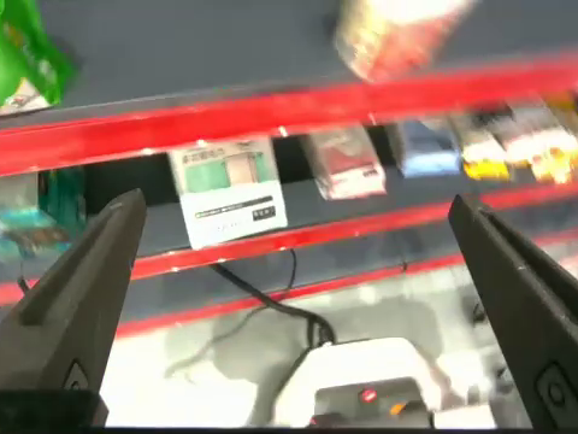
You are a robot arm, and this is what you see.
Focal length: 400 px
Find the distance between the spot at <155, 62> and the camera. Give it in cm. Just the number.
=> 32.2
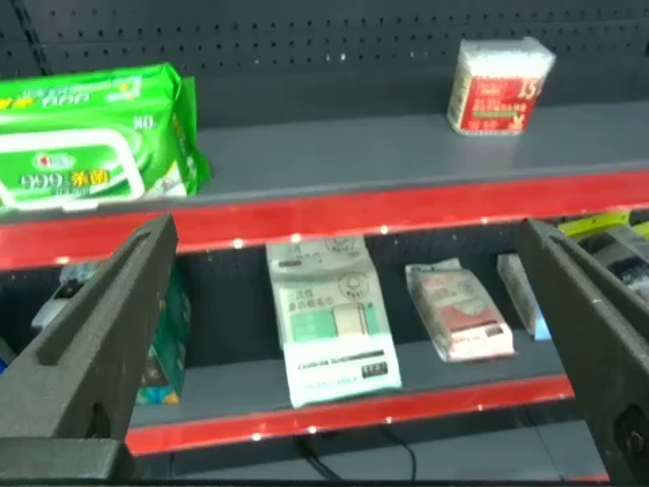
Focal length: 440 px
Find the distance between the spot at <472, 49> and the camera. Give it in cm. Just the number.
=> 45.7
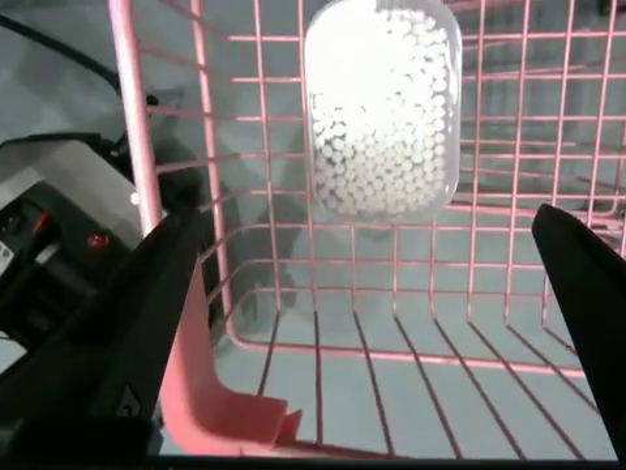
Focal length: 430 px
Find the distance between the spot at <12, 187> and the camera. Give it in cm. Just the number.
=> 70.4
